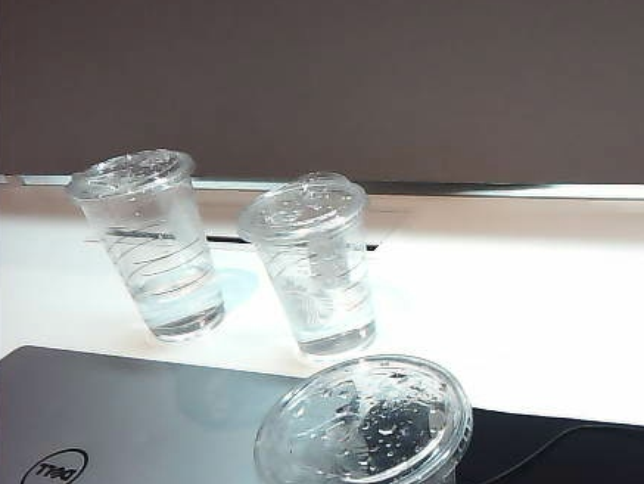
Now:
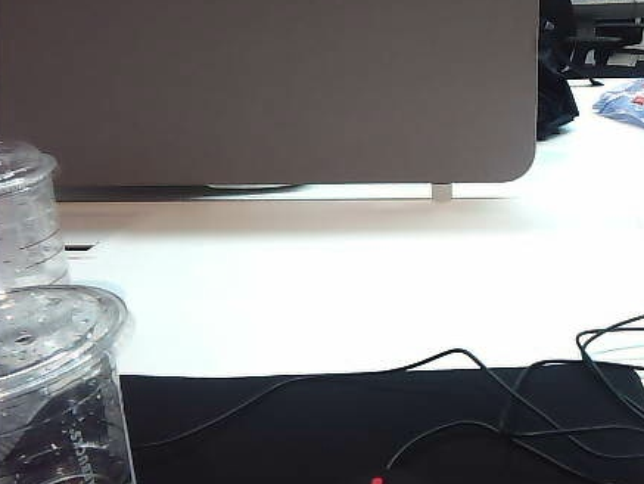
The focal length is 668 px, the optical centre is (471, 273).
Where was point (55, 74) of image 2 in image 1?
[344, 81]
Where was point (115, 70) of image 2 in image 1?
[396, 76]
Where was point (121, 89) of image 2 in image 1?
[400, 93]
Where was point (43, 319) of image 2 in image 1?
[397, 400]
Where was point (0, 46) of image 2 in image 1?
[298, 56]
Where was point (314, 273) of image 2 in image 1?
[583, 292]
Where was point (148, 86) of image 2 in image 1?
[424, 90]
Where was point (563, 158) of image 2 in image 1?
out of view
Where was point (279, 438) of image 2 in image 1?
out of view
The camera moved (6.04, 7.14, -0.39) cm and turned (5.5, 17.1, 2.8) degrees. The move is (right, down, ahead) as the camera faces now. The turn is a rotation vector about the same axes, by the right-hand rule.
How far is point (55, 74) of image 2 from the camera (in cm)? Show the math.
In image 1: (344, 81)
Lens distortion: small
Without the rotation = (344, 81) rotated by (-5.5, -17.1, -2.8) degrees = (115, 144)
Parallax in y = 144 - 74 = 70 px
Pixels from centre = 144 - 273 = -129 px
Depth = (focal length * move down - pixels from centre * move ahead) / parallax = (668 * 7.14 - (-129) * (-0.39)) / 70 = (4769.52 - 50.31) / 70 = 4719.21 / 70 = 67.4 cm
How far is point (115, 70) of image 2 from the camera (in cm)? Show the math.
In image 1: (396, 76)
Lens distortion: small
Without the rotation = (396, 76) rotated by (-5.5, -17.1, -2.8) degrees = (176, 140)
Parallax in y = 140 - 70 = 70 px
Pixels from centre = 140 - 273 = -133 px
Depth = (focal length * move down - pixels from centre * move ahead) / parallax = (668 * 7.14 - (-133) * (-0.39)) / 70 = (4769.52 - 51.87) / 70 = 4717.65 / 70 = 67.4 cm
